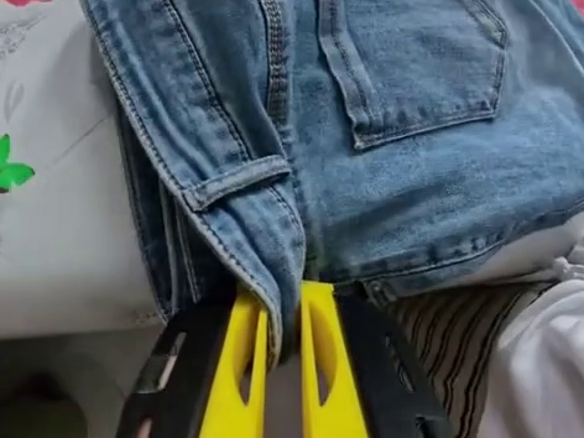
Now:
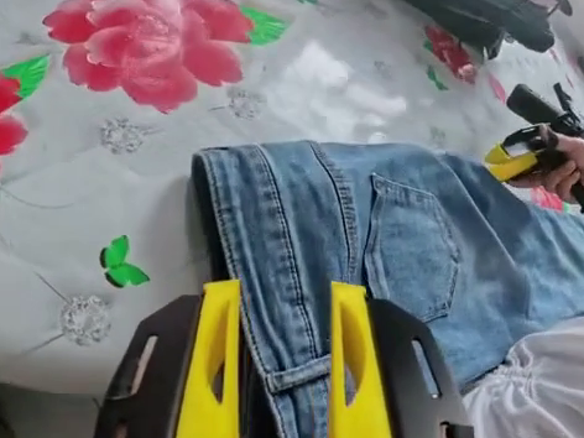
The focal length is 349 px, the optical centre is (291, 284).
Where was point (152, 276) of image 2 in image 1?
[38, 168]
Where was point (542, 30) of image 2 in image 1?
out of view
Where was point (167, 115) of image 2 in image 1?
[52, 1]
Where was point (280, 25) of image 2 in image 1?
out of view
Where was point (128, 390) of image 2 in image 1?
on the gripper
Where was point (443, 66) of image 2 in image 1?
out of view
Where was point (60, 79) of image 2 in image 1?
out of view
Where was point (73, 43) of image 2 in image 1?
out of view
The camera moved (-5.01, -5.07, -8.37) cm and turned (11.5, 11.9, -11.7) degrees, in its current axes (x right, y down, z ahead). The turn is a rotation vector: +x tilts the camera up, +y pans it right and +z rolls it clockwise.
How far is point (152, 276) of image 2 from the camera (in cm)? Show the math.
Same point in image 1: (38, 168)
Lens distortion: too large to triangulate
Depth by eye ~ 20.3 cm
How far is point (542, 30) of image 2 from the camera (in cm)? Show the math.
Same point in image 1: out of view, so can't triangulate
Depth by eye ~ 41.4 cm
